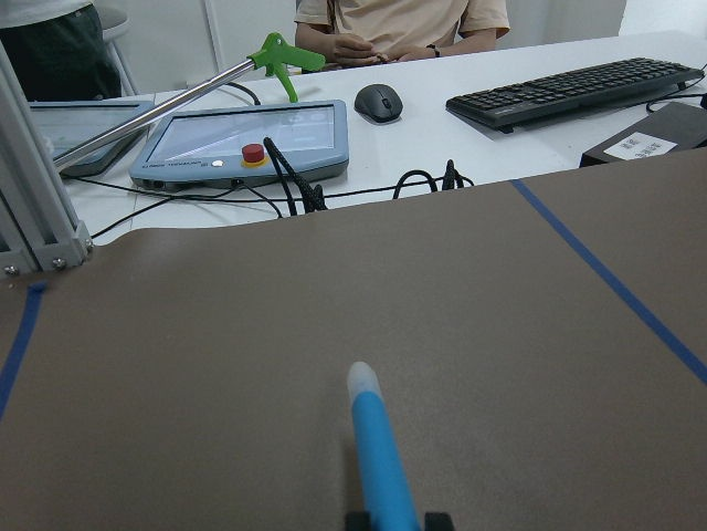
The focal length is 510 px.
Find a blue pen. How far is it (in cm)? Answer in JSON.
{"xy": [387, 492], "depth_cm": 17.5}
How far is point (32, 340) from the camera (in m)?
0.338
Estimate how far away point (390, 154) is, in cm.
75.7
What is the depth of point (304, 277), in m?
0.378
